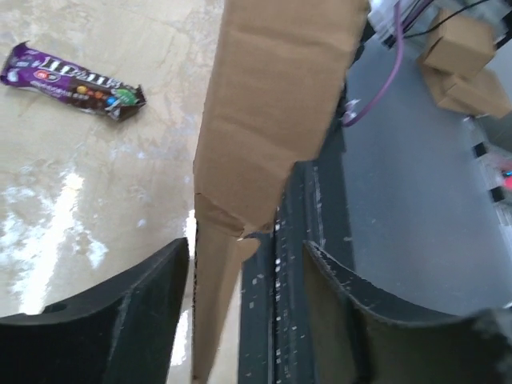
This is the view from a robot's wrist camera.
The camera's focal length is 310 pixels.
> Where's the small purple packet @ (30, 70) relative to the claw, left or right?
Options: right | left
left
> how far do I still have to push forward to be even with the small purple packet
Options: 20.5 centimetres | 41.6 centimetres
20.5 centimetres
